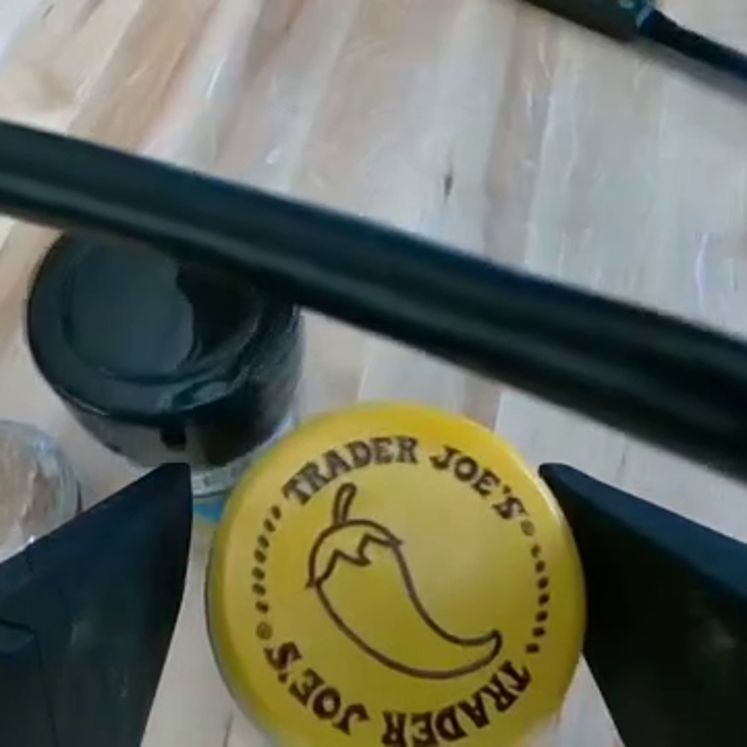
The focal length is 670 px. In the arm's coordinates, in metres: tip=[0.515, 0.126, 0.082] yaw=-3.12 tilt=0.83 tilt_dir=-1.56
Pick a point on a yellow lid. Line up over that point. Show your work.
Yellow lid: at (397, 577)
Where the gripper would land: (369, 491)
Gap right in the image ~ 0.001 m
Gap up in the image ~ -0.017 m
Image right, in the arm's axes = (cos(yaw), sin(yaw)) = (cos(-3.12), sin(-3.12)) = (-1.000, -0.022)
Image up, in the arm's axes = (-sin(yaw), cos(yaw)) = (0.022, -1.000)
Move = gap right * image right + gap up * image up = 0.001 * (-1.000, -0.022) + (-0.017) * (0.022, -1.000) = (-0.001, 0.017) m
New position = tip + move = (0.515, 0.126) + (-0.001, 0.017) = (0.514, 0.143) m
Distance to move = sqrt((-0.001)**2 + 0.017**2) = 0.017 m
Lined up to begin with (within 0.02 m)? 0.017 < 0.02, so yes
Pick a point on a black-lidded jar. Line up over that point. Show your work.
Black-lidded jar: at (164, 349)
Where the gripper would land: (369, 491)
Gap right in the image ~ -0.032 m
Gap up in the image ~ 0.017 m
Image right, in the arm's axes = (cos(yaw), sin(yaw)) = (cos(-3.12), sin(-3.12)) = (-1.000, -0.022)
Image up, in the arm's axes = (-sin(yaw), cos(yaw)) = (0.022, -1.000)
Move = gap right * image right + gap up * image up = -0.032 * (-1.000, -0.022) + 0.017 * (0.022, -1.000) = (0.032, -0.016) m
New position = tip + move = (0.515, 0.126) + (0.032, -0.016) = (0.547, 0.110) m
Distance to move = sqrt(0.032**2 + (-0.016)**2) = 0.036 m
Lined up to begin with (within 0.02 m)? 0.036 >= 0.02, so no
